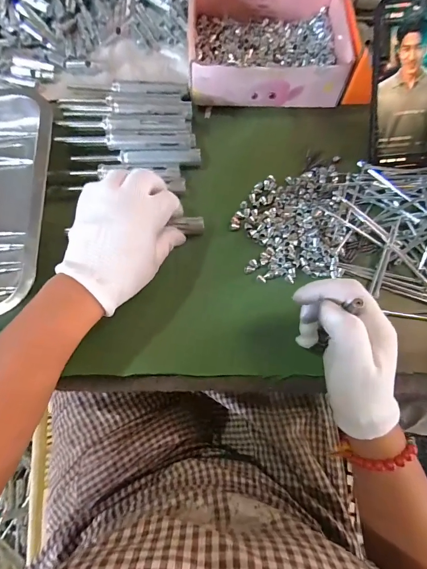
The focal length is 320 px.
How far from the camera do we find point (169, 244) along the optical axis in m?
0.324

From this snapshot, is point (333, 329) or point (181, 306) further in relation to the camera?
point (181, 306)

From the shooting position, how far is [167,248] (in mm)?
322

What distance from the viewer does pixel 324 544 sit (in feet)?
0.658

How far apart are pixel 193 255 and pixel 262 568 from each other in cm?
25.8

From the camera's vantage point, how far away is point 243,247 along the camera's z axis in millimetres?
341

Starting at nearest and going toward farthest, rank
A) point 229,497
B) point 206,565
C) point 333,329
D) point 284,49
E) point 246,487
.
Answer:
point 206,565
point 333,329
point 229,497
point 246,487
point 284,49

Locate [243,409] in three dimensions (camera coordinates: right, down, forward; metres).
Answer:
(0.041, 0.169, 0.418)

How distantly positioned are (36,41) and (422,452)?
106.8 cm

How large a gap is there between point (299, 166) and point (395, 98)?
11.3 cm

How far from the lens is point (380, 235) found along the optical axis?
329 millimetres

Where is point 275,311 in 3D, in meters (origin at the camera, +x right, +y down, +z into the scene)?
(0.063, 0.028, 0.316)

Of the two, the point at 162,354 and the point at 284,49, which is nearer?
the point at 162,354

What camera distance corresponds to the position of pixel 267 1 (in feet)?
1.322

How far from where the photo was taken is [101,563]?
176mm

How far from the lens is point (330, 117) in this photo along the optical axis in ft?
1.263

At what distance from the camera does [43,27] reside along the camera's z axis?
0.421 m

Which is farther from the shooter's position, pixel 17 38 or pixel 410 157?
pixel 17 38

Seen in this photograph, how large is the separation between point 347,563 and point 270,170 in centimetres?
35.1

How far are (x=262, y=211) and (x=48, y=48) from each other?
0.346m

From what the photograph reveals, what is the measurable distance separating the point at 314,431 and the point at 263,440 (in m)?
0.069

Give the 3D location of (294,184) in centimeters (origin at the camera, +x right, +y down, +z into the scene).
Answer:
(9.0, -11.0, 35.7)

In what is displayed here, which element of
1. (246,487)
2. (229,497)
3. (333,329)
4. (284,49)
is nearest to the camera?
(333,329)
